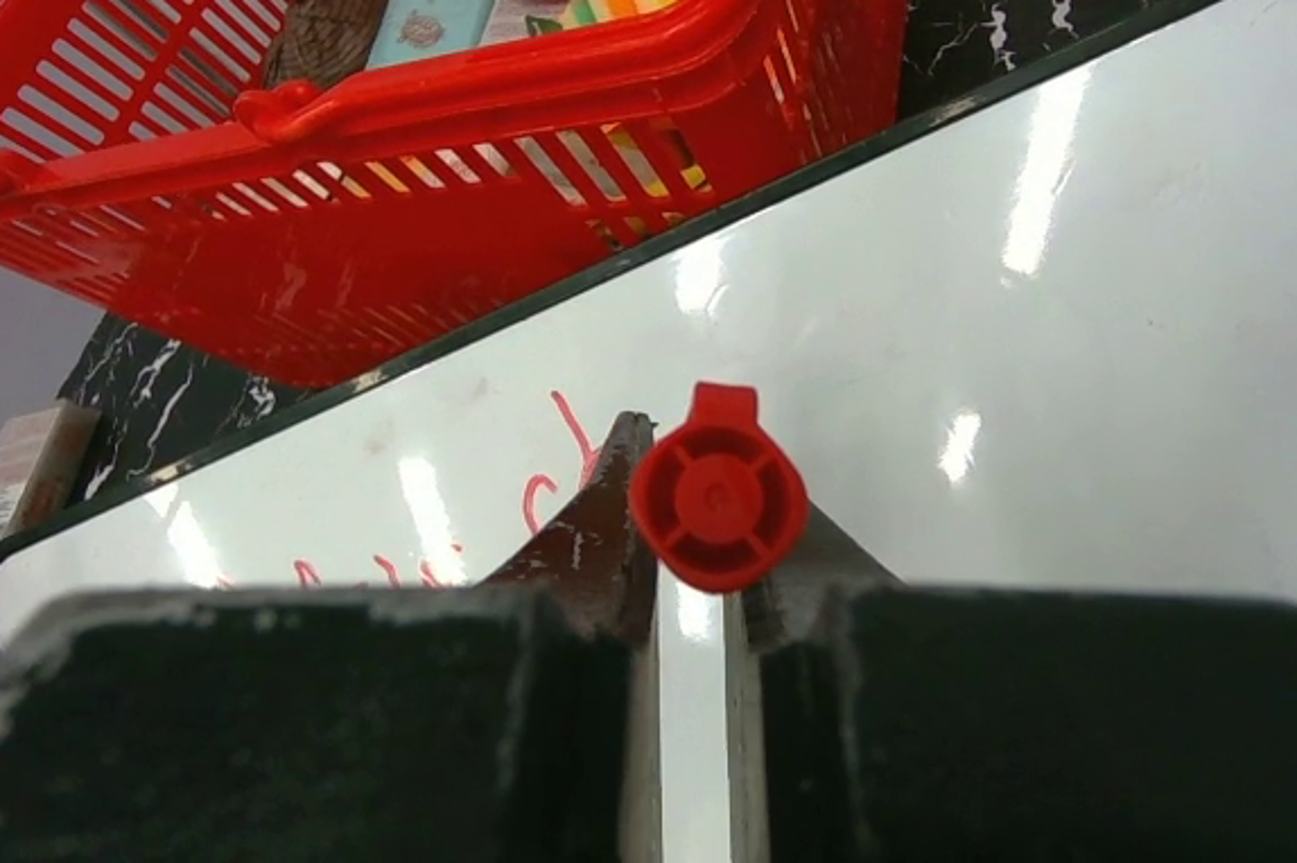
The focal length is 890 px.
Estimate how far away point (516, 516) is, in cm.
23.3
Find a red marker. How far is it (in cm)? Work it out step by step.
Pixel: (715, 502)
Opposite edges: (639, 530), (782, 453)
Span in the image = √((782 − 639)² + (530 − 453)²) = 162 px
Actual span ≈ 1.5 cm
Distance from the camera = focal length × actual span ÷ span in the image = 890 × 1.5 ÷ 162 = 8.2 cm
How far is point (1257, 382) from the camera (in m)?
0.184
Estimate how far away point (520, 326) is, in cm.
23.4
